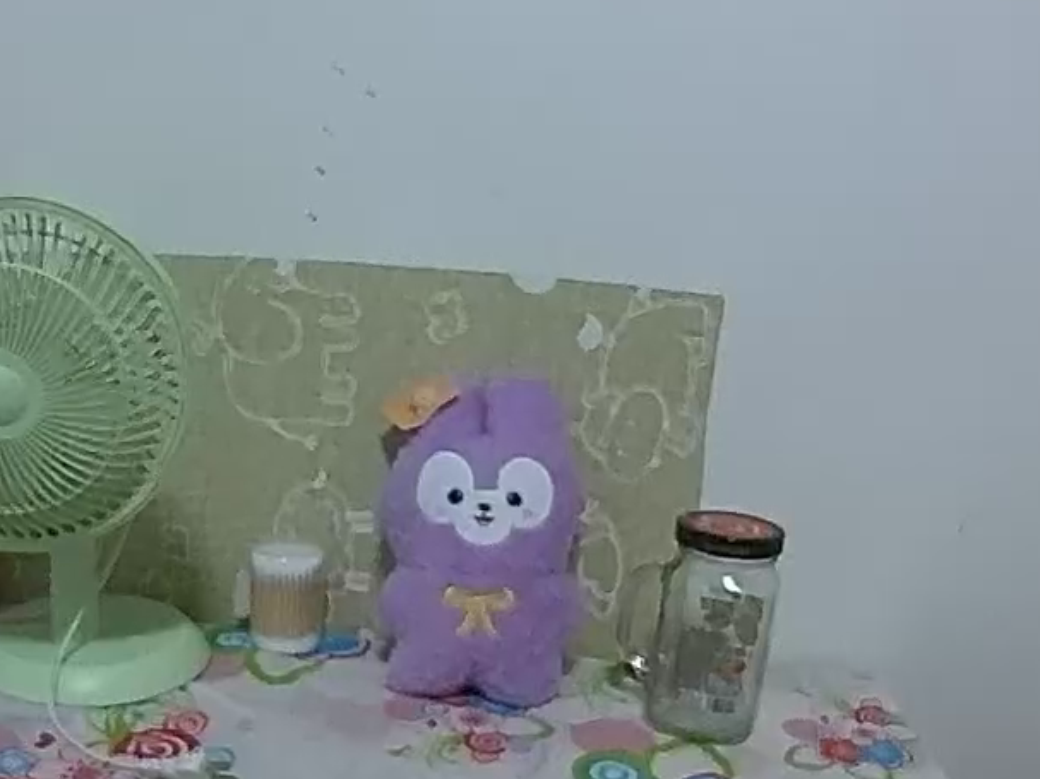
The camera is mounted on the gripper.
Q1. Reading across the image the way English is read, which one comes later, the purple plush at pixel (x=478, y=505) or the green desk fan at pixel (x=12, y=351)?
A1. the purple plush

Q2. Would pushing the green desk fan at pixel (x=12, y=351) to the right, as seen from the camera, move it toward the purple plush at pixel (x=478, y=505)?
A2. yes

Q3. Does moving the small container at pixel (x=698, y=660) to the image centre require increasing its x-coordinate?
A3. no

